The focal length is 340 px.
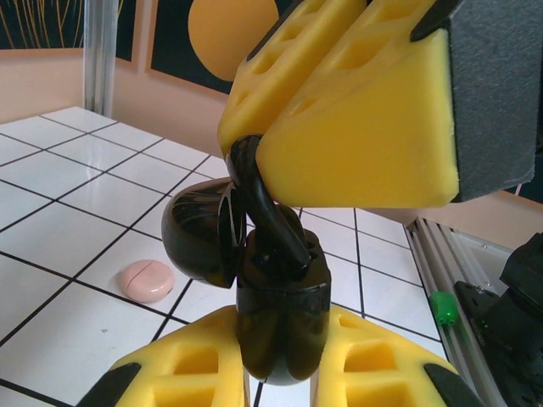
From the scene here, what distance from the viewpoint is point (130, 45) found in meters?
0.670

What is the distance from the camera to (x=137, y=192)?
47.8 centimetres

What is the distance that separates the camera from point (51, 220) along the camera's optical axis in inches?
14.95

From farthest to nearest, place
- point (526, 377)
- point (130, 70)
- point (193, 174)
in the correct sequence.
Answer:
1. point (130, 70)
2. point (193, 174)
3. point (526, 377)

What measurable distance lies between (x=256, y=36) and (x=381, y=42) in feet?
2.064

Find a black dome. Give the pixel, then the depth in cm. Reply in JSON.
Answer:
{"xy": [197, 242], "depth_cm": 6.7}

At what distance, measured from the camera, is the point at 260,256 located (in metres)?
0.073

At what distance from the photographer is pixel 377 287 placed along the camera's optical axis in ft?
1.481

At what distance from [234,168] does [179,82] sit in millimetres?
682

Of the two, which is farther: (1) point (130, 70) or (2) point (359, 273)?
(1) point (130, 70)

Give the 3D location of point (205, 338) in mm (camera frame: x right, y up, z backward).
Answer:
(-14, -28, -71)

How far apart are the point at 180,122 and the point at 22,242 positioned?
0.439m

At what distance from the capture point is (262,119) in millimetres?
83

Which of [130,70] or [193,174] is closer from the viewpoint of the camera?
[193,174]

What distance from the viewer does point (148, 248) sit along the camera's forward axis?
0.387 m

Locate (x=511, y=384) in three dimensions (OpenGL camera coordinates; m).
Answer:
(0.261, -0.194, -0.360)

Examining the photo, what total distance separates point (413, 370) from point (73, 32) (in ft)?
2.499

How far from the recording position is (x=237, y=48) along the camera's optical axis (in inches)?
25.15

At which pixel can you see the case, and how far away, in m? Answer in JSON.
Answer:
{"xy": [282, 315], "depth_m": 0.063}
